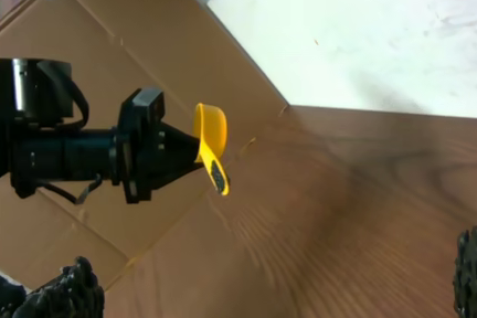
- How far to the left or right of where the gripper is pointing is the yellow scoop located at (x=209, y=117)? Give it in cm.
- 5.8 centimeters left
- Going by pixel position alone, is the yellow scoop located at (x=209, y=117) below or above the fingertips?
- above
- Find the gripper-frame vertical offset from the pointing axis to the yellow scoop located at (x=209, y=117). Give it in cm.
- 4.9 centimeters down
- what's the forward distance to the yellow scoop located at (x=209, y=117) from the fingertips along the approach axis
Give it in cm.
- 28.1 centimeters
